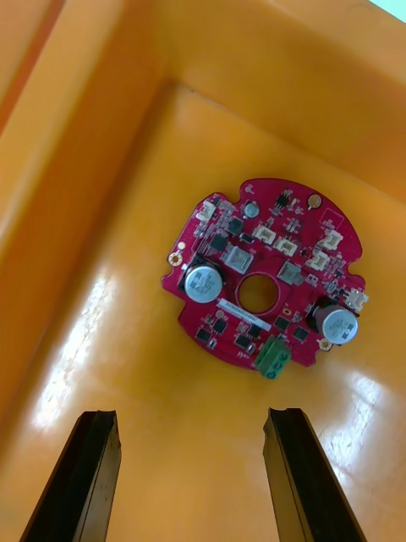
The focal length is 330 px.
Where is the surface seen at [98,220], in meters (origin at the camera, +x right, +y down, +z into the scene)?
(-0.045, -0.020, 0.156)

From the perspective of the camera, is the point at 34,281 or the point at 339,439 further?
the point at 339,439

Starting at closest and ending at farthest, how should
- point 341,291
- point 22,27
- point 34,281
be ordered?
point 22,27 < point 34,281 < point 341,291

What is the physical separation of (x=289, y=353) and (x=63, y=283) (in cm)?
10.7

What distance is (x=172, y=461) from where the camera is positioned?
163 mm

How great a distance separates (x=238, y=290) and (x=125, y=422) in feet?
0.277

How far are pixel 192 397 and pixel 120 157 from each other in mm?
119

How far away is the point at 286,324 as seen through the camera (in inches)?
6.24

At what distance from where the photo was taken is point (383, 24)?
0.101m

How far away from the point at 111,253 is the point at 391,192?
0.468 feet

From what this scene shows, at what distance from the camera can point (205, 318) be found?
0.520 feet

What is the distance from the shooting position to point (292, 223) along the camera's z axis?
15.1cm

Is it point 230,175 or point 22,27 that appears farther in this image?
point 230,175

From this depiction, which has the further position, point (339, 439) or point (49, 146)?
point (339, 439)

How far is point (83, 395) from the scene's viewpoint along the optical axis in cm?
15.9

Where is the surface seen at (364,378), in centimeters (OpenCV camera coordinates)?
(8.8, 6.0, 17.1)

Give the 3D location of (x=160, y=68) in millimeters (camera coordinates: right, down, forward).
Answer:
(-15, -86, 146)

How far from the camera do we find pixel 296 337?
0.160m

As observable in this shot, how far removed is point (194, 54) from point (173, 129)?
0.114 ft

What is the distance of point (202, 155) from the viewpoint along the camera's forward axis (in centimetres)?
16.1

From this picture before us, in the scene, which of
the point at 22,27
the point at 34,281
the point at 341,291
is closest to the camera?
the point at 22,27

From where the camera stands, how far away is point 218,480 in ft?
0.543

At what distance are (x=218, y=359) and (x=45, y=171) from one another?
0.115 metres
